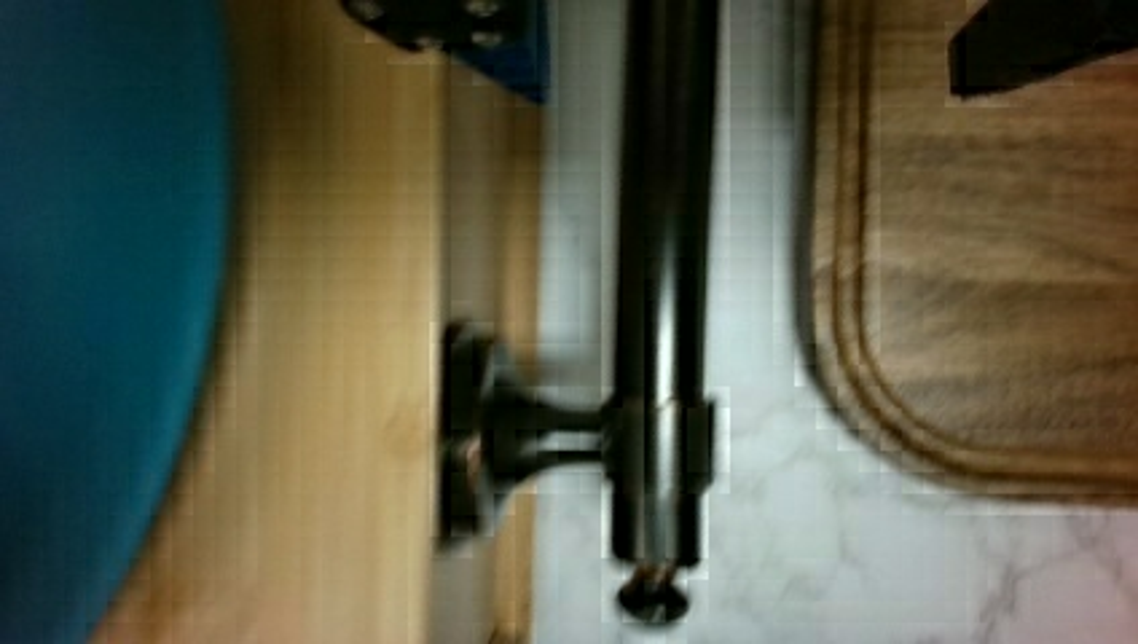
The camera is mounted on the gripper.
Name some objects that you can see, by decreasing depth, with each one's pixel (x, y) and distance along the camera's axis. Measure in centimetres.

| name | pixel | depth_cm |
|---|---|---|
| brown wooden cutting board | [975, 264] | 24.7 |
| black metal rail | [653, 438] | 18.3 |
| blue round plate | [114, 114] | 13.8 |

